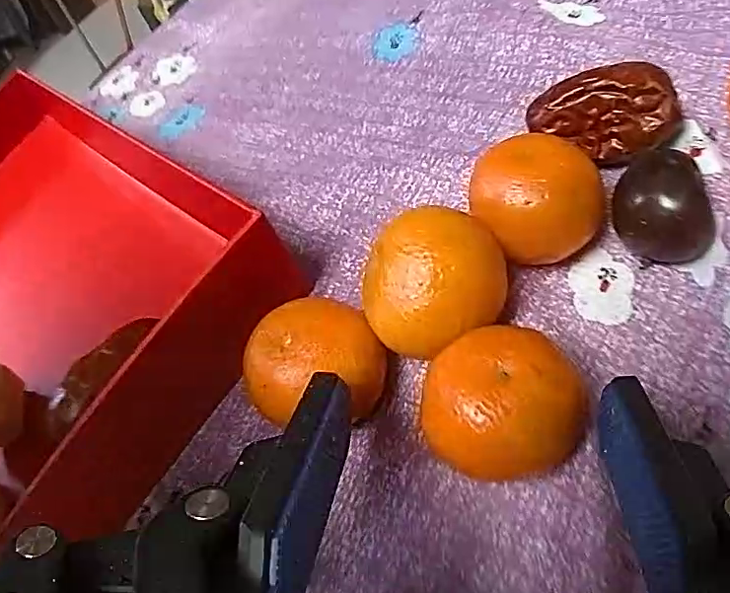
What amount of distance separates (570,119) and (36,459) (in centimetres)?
19.2

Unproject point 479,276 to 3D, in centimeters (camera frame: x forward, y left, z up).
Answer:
(12.7, -2.4, 0.4)

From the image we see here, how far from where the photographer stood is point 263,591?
0.223 ft

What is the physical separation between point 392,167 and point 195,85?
0.467ft

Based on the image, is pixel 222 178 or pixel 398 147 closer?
pixel 398 147

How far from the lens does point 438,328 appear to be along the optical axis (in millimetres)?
126

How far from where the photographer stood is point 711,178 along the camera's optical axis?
138 mm

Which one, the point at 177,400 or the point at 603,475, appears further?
the point at 177,400

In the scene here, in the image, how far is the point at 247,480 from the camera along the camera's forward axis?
0.291ft

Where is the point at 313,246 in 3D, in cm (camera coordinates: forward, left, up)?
(18.2, 1.6, 1.5)

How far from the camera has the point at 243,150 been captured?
0.23 metres

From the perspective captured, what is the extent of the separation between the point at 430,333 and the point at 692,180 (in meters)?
0.07

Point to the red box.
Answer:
[166,182]

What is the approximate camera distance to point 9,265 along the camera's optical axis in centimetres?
23.3

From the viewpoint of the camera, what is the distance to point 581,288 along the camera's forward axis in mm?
140

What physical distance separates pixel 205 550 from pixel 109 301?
5.70 inches

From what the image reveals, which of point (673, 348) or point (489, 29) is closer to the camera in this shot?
point (673, 348)

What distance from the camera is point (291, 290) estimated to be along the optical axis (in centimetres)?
16.7
